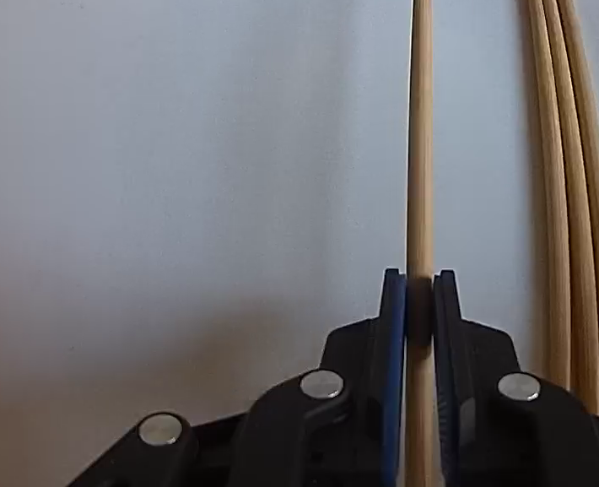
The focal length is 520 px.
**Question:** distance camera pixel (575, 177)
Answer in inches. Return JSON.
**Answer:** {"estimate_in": 6.1}

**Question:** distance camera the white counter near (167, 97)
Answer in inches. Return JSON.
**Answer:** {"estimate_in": 7.2}

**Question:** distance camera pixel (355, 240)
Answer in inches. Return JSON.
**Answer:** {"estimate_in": 6.4}

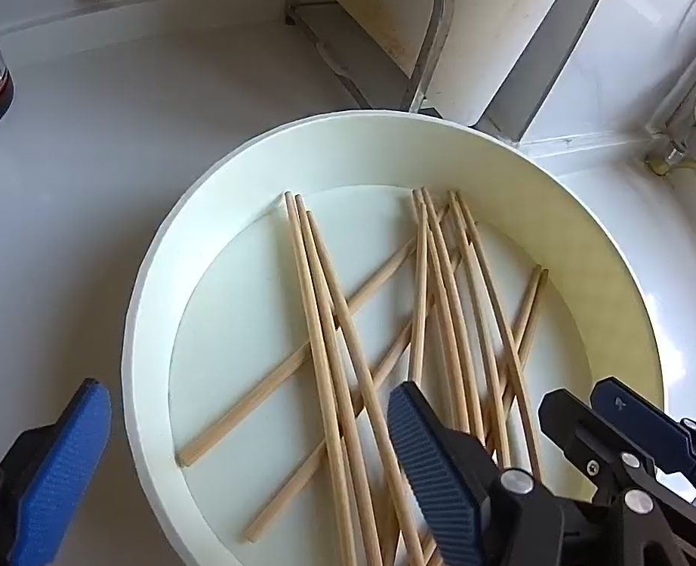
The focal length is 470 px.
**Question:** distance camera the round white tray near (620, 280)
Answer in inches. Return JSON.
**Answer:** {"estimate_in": 10.2}

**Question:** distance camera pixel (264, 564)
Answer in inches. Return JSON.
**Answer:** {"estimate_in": 7.3}

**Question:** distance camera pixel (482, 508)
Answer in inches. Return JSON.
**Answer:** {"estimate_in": 2.9}

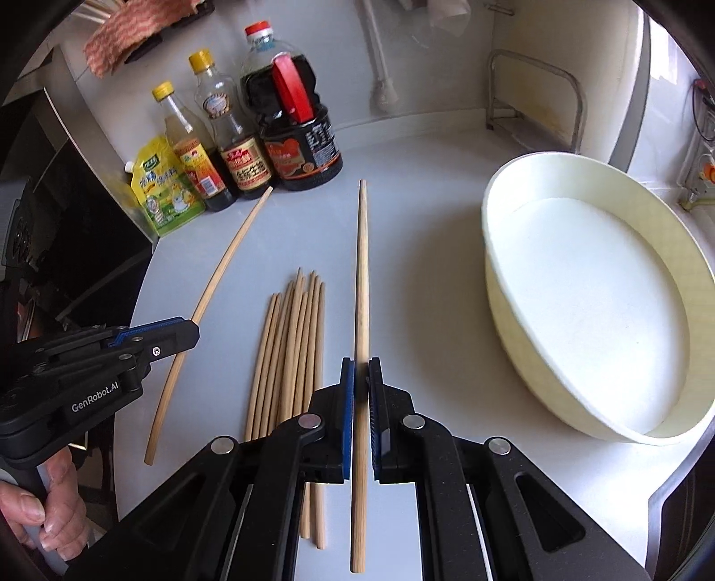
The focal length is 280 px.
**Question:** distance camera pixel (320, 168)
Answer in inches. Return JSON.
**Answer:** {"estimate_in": 13.6}

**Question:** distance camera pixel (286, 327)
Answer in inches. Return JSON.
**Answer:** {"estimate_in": 9.8}

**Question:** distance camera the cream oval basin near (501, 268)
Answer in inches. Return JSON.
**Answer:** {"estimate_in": 5.8}

